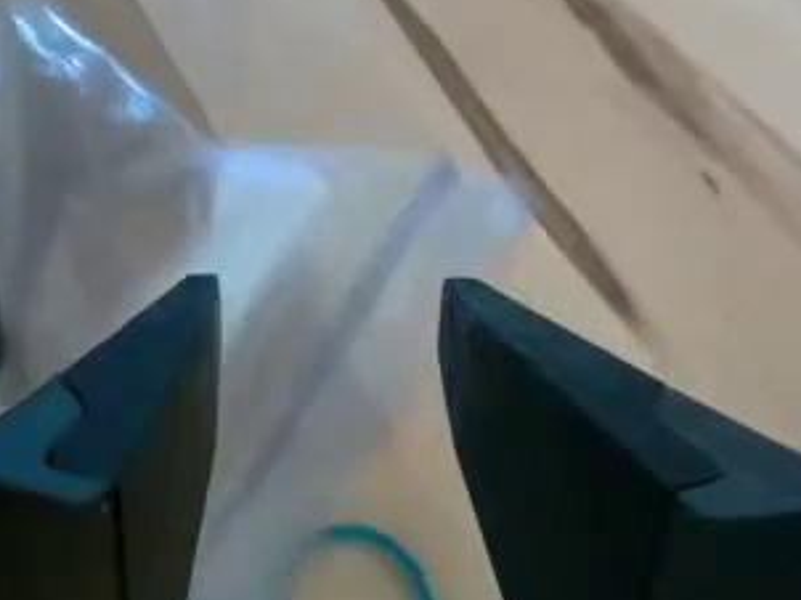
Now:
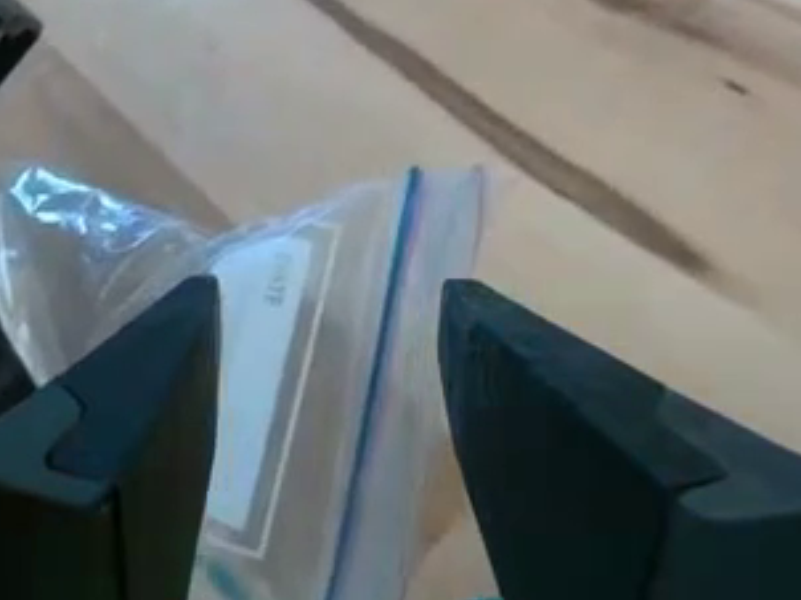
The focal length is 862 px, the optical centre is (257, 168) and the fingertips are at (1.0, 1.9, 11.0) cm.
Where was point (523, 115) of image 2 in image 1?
[526, 141]
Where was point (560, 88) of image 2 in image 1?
[564, 129]
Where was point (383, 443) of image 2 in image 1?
[323, 405]
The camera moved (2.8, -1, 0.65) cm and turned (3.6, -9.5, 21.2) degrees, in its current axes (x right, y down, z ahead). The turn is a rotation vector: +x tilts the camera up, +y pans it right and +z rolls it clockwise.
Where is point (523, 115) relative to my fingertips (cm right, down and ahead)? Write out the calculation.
In image 1: (526, 141)
Lens distortion: small
Corrected for the turn = (526, 141) rotated by (-3.6, 9.5, -21.2) degrees = (668, 65)
Parallax in x = 668 - 523 = 145 px
Pixels from centre = 668 - 257 = 411 px
Depth = (focal length * move right - pixels from centre * move ahead) / parallax = (862 * 2.8 - 411 * 0.65) / 145 = (2413.6 - 267.15) / 145 = 2146.45 / 145 = 14.8 cm
Right of the camera = (x - centre x) * depth / focal length = (523 - 257) * 14.8 / 862 = 4.6 cm
Down from the camera = (y - centre y) * depth / focal length = (115 - 168) * 14.8 / 862 = -0.9 cm
Offset = (right, down, depth) - fingertips = (4.6, -0.9, 14.8) - (1.0, 1.9, 11.0) = (3.6, -2.8, 3.8) cm
Between the fingers? no
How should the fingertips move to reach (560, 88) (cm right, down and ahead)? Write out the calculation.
In image 1: (564, 129)
Lens distortion: small
Corrected for the turn = (564, 129) rotated by (-3.6, 9.5, -21.2) degrees = (703, 38)
Parallax in x = 703 - 560 = 143 px
Pixels from centre = 703 - 257 = 446 px
Depth = (focal length * move right - pixels from centre * move ahead) / parallax = (862 * 2.8 - 446 * 0.65) / 143 = (2413.6 - 289.9) / 143 = 2123.7 / 143 = 14.9 cm
Right of the camera = (x - centre x) * depth / focal length = (560 - 257) * 14.9 / 862 = 5.2 cm
Down from the camera = (y - centre y) * depth / focal length = (88 - 168) * 14.9 / 862 = -1.4 cm
Offset = (right, down, depth) - fingertips = (5.2, -1.4, 14.9) - (1.0, 1.9, 11.0) = (4.2, -3.3, 3.9) cm
Between the fingers? no
